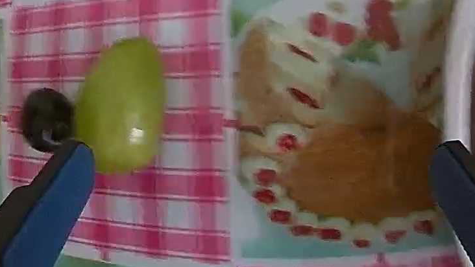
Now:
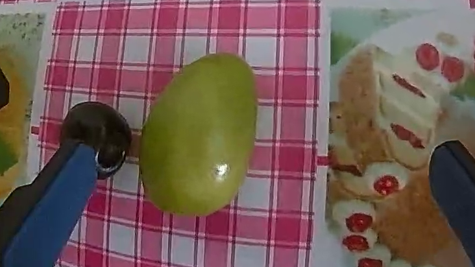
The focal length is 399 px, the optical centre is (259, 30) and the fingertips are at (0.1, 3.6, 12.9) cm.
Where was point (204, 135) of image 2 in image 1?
[122, 107]
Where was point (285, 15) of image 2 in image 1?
out of view
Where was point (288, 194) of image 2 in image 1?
[202, 155]
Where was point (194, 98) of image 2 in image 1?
[113, 77]
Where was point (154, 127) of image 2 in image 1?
[85, 104]
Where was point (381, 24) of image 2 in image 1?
out of view
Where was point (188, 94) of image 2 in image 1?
[108, 74]
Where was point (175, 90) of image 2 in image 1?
[98, 72]
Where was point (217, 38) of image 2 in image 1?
[137, 24]
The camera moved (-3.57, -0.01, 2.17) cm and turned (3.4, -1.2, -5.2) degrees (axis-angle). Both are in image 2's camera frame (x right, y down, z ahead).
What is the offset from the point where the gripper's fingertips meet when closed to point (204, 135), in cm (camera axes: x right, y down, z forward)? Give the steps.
Match in image 1: (122, 107)
Lens distortion: too large to triangulate
Estimated depth ≈ 11.6 cm
Right of the camera = (x − centre x) × depth / focal length = (204 − 259) × 11.6 / 399 = -1.6 cm
Down from the camera = (y − centre y) × depth / focal length = (135 − 30) × 11.6 / 399 = 3.1 cm
Offset = (right, down, depth) − fingertips = (-1.6, 3.1, 11.6) − (0.1, 3.6, 12.9) = (-1.7, -0.5, -1.3) cm
Is that point where the fingertips would close? yes
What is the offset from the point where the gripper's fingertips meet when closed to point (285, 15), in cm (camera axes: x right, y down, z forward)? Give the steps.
Match in image 1: out of view, so can't triangulate
Estimated depth ≈ 15.4 cm
Right of the camera = (x − centre x) × depth / focal length = (285 − 259) × 15.4 / 399 = 1.0 cm
Down from the camera = (y − centre y) × depth / focal length = (15 − 30) × 15.4 / 399 = -0.6 cm
Offset = (right, down, depth) − fingertips = (1.0, -0.6, 15.4) − (0.1, 3.6, 12.9) = (0.9, -4.2, 2.5) cm
Is that point where the fingertips would close? no
